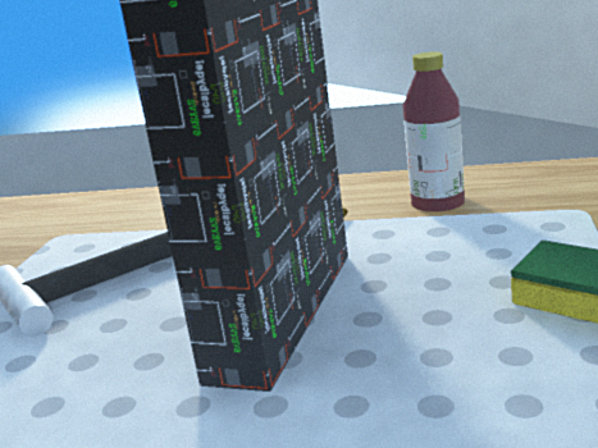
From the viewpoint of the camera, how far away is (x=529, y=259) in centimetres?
54.4

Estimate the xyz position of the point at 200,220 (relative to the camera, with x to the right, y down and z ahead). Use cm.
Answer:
(-6.1, -0.2, 44.6)

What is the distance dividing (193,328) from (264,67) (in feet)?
0.59

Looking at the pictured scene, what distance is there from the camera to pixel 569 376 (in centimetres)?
45.4

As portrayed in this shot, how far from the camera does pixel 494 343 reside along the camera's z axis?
0.50 m

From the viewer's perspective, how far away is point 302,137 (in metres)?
0.54

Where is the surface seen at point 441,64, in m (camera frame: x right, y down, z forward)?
(0.139, -0.156, 0.690)

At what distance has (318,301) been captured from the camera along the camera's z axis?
1.888 feet

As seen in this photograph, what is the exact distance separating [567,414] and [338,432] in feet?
0.44

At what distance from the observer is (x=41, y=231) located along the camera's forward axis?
2.735ft

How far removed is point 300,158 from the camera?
53.4 centimetres

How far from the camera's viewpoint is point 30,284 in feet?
2.09

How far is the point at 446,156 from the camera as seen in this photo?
708 millimetres

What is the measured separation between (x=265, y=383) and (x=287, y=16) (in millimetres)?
255

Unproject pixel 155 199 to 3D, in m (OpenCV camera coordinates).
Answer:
(-0.176, -0.031, 0.885)

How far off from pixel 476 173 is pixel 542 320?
0.33m
